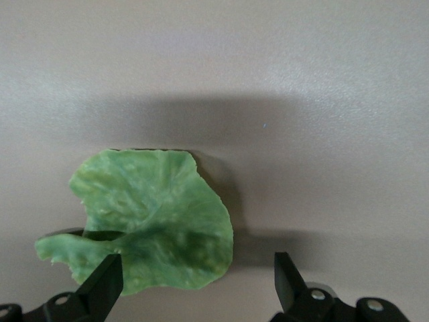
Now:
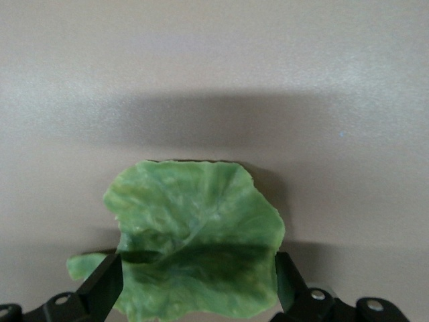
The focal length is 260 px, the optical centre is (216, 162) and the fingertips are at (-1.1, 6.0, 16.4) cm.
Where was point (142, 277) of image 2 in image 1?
[103, 252]
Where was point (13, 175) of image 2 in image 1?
out of view
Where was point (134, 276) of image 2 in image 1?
[97, 252]
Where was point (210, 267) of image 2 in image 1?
[166, 244]
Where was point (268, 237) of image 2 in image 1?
[216, 220]
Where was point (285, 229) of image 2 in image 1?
[230, 213]
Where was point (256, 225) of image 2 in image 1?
[204, 208]
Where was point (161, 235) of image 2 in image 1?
[123, 216]
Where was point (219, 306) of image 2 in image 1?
[174, 279]
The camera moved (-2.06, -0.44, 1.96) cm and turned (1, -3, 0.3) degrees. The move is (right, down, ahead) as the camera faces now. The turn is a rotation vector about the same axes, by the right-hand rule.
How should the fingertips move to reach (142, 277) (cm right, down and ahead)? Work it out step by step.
In image 1: (103, 252)
Lens distortion: small
Without the rotation = (103, 252) rotated by (-1, 3, -0.3) degrees = (119, 256)
Disparity in x = 119 - 142 = -23 px
Pixels from centre = 119 - 216 = -97 px
Depth = (focal length · move right - pixels from centre · move ahead) / disparity = (260 · (-2.06) - (-97) · 1.96) / (-23) = (-535.6 - (-190.12)) / (-23) = -345.48 / (-23) = 15.0 cm
Right of the camera = (x - centre x) · depth / focal length = (142 - 216) · 15.0 / 260 = -4.3 cm
Down from the camera = (y - centre y) · depth / focal length = (277 - 162) · 15.0 / 260 = 6.6 cm
Offset = (right, down, depth) - fingertips = (-4.3, 6.6, 15.0) - (-1.1, 6.0, 16.4) = (-3.2, 0.6, -1.4) cm
Is that point where the fingertips would close? maybe
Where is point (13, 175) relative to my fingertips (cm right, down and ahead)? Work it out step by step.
In image 1: out of view, so can't triangulate
Depth by eye ≈ 18.5 cm
Right of the camera ≈ -14.6 cm
Down from the camera ≈ 1.0 cm
Offset = (right, down, depth) - fingertips = (-14.6, 1.0, 18.5) - (-1.1, 6.0, 16.4) = (-13.5, -5.0, 2.1) cm
Is that point where the fingertips would close? no
